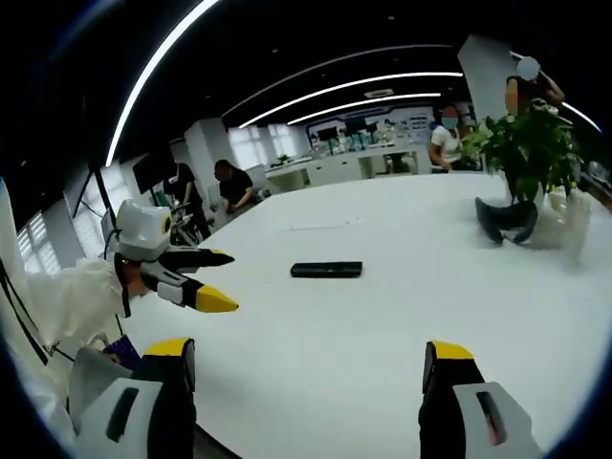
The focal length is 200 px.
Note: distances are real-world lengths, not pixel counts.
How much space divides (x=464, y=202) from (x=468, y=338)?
1.656 ft

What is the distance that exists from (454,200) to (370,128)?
14.946 feet

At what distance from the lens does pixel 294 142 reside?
495.5cm

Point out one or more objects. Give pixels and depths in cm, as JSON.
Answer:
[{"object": "remote control", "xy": [326, 270], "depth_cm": 39.1}]

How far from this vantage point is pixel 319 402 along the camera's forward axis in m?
0.18

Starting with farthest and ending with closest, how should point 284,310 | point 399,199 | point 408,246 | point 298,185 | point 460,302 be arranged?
point 298,185 > point 399,199 > point 408,246 > point 284,310 > point 460,302

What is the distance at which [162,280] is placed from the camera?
0.601 ft

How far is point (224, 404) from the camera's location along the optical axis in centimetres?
18.9

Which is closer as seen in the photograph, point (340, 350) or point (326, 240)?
point (340, 350)

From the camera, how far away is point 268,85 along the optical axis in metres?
2.66

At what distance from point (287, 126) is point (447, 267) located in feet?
18.45

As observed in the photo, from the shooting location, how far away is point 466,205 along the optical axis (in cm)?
47.2

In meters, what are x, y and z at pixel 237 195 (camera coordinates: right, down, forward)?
(-0.802, -0.578, 2.165)

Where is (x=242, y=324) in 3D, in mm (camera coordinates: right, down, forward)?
(-117, 141, 328)

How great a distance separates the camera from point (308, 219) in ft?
2.31

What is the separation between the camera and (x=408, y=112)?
12.393ft

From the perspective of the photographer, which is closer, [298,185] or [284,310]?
[284,310]

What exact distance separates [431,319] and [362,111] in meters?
5.51
